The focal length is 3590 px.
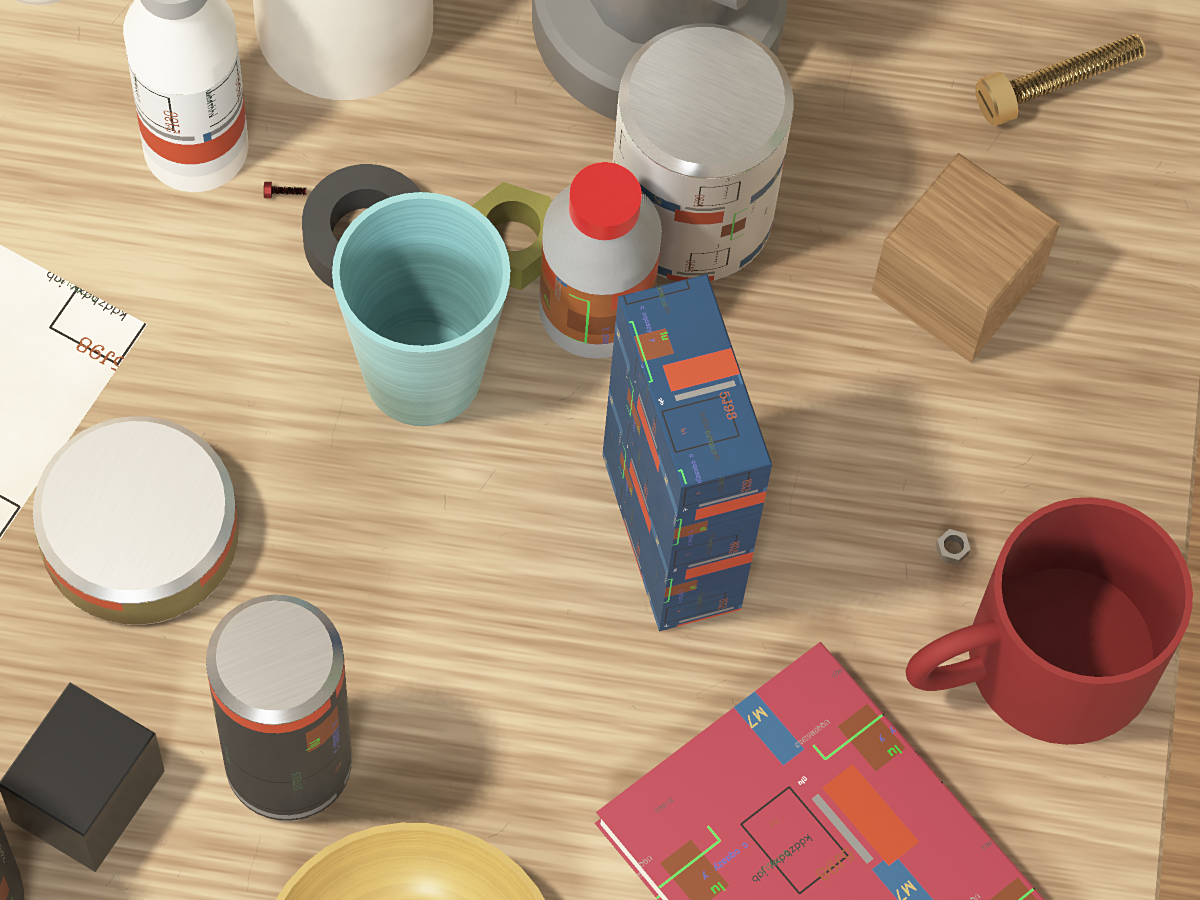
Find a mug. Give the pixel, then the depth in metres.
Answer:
[1074, 616], 1.540 metres

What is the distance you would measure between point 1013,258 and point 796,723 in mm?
224

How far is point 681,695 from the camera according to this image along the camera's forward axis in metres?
1.523

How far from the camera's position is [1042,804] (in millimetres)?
1511

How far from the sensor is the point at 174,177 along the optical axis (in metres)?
1.598

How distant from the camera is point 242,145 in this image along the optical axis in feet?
5.248

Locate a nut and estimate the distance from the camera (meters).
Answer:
(953, 537), 1.552 meters

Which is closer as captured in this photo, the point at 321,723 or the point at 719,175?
the point at 321,723

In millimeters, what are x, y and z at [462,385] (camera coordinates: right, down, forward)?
(-59, -27, 1530)

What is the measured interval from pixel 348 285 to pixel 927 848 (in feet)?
1.104

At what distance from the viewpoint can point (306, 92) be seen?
1629 mm

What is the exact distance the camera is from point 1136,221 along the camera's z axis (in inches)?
63.79

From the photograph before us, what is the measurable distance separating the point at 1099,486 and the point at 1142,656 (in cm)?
8.1

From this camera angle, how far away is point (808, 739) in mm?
1501

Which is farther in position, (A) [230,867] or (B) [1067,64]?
(B) [1067,64]

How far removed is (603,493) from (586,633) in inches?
2.57

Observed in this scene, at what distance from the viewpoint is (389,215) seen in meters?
1.502

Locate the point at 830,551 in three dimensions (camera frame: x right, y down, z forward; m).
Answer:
(0.100, 0.044, 1.552)
